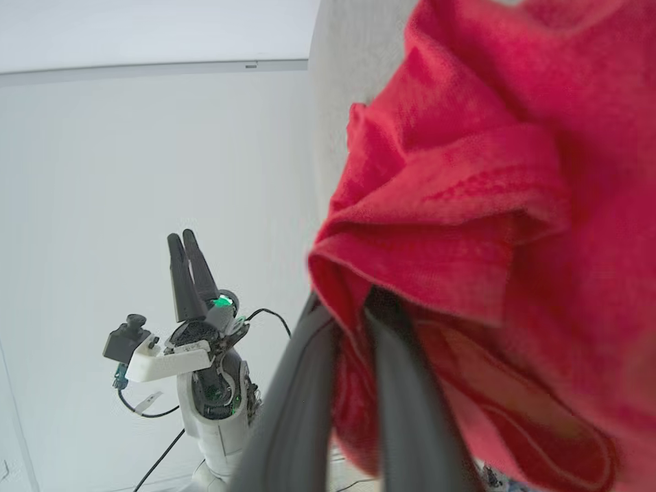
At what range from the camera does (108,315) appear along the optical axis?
856 mm

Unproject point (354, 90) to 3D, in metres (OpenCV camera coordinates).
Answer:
(0.027, -0.156, 0.333)

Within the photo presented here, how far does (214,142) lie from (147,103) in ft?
0.58

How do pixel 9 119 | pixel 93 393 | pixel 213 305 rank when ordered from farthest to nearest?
pixel 93 393, pixel 9 119, pixel 213 305

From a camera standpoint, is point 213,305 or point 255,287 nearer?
point 213,305

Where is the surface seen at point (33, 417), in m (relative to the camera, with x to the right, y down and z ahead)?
(-0.744, 0.435, 0.862)

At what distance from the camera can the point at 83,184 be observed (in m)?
0.82

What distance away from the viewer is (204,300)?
350 millimetres

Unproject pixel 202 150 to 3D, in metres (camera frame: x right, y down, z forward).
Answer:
(-0.308, -0.235, 0.841)

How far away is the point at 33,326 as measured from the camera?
2.753ft

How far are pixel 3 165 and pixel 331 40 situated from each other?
86.1cm

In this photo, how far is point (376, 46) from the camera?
0.877 ft

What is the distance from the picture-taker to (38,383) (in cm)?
85.5

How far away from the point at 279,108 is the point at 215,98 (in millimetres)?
156

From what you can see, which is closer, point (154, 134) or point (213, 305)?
point (213, 305)

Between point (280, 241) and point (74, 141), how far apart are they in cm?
53.4

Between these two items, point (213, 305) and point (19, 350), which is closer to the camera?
point (213, 305)

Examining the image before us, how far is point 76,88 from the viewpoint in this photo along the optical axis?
2.616ft

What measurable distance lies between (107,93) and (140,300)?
1.642 feet

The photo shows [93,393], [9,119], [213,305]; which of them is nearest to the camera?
[213,305]

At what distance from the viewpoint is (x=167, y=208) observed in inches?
33.22

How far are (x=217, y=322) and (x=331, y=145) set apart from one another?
0.869ft

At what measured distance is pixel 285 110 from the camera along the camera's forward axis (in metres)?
0.85
